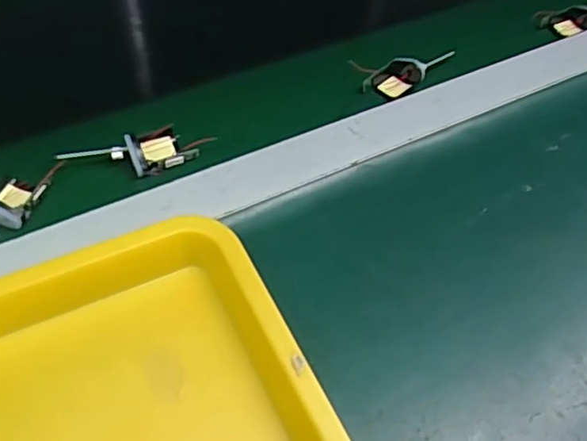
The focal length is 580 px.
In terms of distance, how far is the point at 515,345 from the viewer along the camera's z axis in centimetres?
39.0

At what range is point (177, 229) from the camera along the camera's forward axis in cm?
39.3

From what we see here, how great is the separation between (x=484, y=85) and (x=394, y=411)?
32.4 cm

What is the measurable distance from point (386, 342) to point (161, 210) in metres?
0.19

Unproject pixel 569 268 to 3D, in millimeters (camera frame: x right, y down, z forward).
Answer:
(203, 35, 425)

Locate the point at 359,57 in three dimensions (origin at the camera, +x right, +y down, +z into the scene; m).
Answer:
(0.063, -0.155, 0.555)

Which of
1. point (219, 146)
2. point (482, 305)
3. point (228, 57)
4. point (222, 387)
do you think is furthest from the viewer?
point (228, 57)

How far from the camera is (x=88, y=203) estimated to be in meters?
0.45

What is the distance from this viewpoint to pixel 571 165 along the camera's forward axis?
48.4cm

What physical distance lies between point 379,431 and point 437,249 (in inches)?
5.82

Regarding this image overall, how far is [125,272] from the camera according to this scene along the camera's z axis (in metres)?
0.39

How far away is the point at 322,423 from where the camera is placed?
1.050 feet

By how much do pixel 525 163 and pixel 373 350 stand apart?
22.2 cm

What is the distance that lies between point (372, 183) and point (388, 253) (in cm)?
6.4

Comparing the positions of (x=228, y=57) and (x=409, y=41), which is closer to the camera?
(x=409, y=41)

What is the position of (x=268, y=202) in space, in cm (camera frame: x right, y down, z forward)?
(-1.9, -1.4, 44.7)

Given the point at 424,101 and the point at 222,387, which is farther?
the point at 424,101

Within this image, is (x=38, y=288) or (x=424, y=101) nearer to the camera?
(x=38, y=288)

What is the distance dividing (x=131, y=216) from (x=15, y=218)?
8.1 centimetres

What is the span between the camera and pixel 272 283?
0.41 meters

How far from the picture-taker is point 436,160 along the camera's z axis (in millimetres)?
484

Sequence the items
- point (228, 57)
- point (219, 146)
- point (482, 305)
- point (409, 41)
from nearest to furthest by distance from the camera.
point (482, 305), point (219, 146), point (409, 41), point (228, 57)

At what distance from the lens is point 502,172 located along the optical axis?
1.594 feet
